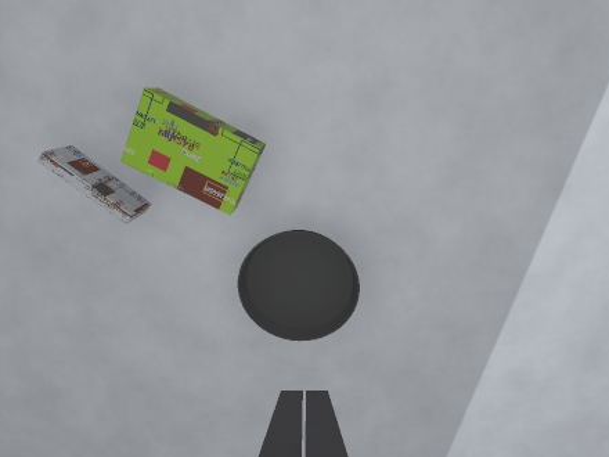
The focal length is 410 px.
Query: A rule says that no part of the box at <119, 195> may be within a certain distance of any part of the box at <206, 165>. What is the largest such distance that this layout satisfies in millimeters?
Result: 30mm.
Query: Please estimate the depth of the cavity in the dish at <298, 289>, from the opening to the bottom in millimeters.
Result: 15mm.
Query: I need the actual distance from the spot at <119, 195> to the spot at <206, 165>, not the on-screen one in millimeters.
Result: 90mm.
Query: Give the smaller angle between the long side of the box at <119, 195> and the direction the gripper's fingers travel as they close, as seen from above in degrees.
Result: 38°.
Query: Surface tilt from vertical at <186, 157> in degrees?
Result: 90°.
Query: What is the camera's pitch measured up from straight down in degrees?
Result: 19°.
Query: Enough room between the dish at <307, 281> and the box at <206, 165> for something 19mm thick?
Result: Yes.
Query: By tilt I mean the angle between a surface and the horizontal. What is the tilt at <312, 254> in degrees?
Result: 0°.
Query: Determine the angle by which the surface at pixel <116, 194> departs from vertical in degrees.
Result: 1°.
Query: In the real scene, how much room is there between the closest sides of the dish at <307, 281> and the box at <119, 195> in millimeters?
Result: 105mm.
